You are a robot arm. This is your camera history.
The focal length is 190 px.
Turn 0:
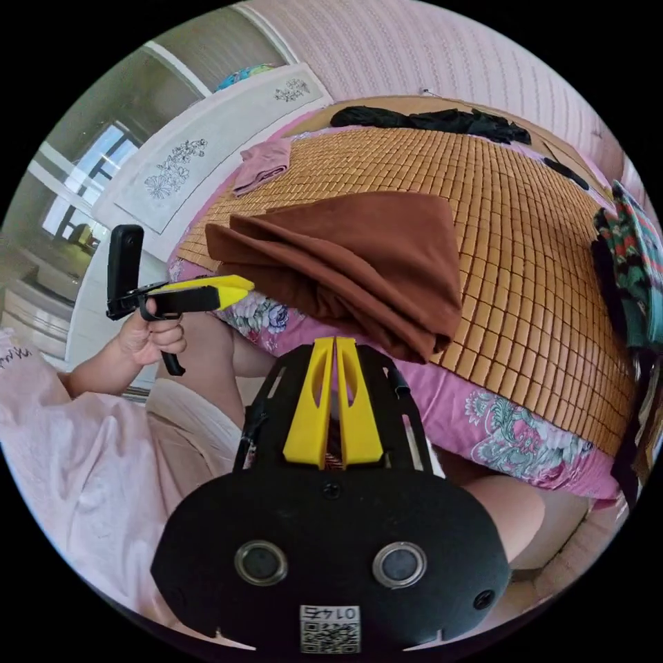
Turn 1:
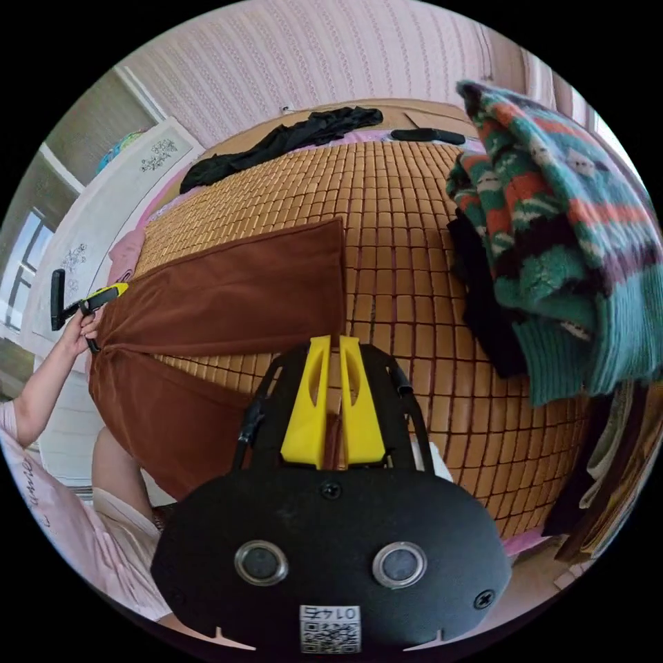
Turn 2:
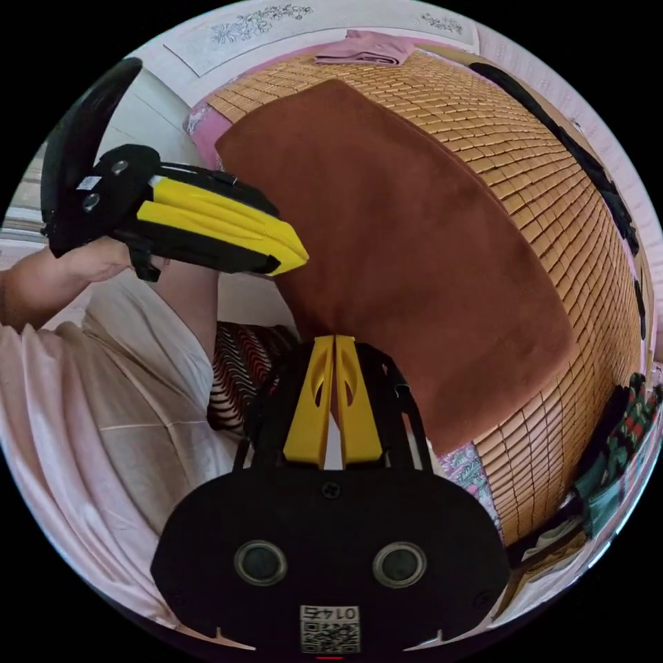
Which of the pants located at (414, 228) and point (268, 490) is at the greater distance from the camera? the pants located at (414, 228)
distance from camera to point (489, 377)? 148 millimetres
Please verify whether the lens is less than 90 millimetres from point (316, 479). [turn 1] yes
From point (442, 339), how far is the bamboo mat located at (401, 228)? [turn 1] 156 millimetres
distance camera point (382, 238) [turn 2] 164 millimetres
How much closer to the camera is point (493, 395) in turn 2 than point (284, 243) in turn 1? 106 millimetres
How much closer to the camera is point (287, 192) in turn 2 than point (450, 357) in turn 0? 33 millimetres
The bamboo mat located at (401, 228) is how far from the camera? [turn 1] 222 millimetres
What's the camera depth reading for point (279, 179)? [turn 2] 180 millimetres
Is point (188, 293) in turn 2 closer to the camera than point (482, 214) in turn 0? yes
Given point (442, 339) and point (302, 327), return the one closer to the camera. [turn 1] point (442, 339)
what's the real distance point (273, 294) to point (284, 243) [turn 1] 87 millimetres
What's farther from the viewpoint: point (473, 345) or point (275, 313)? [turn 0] point (275, 313)
